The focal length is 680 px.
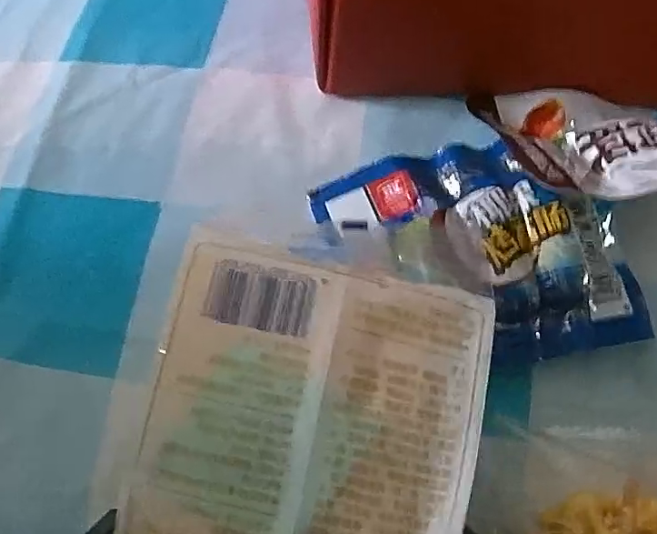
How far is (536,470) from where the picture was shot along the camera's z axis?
167mm

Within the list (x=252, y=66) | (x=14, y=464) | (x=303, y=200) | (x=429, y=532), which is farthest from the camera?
(x=252, y=66)

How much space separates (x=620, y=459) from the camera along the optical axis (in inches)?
6.71

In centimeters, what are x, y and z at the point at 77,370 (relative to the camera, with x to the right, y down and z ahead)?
(-6.7, 2.6, 17.1)

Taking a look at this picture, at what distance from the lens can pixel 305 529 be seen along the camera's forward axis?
122 millimetres

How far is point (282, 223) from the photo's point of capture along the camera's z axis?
19.7cm

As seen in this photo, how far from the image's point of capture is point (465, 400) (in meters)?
0.131

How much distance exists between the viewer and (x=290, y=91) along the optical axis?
22.2 centimetres

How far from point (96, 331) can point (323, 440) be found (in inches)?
3.18

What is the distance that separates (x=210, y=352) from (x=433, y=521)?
0.055 meters

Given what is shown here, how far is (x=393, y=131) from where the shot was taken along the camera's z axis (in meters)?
0.216

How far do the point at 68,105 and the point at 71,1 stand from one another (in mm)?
61

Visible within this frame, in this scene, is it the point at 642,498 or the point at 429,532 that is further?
the point at 642,498

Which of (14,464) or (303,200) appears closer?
(14,464)

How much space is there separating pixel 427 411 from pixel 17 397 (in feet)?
0.358

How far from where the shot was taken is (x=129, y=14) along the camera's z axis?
0.787 ft

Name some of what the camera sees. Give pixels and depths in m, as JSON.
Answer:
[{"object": "checked table", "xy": [70, 140], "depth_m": 0.208}, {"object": "tan packet", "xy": [315, 449], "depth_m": 0.128}]

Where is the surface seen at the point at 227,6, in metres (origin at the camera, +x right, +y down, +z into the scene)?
(-0.036, -0.099, 0.243)
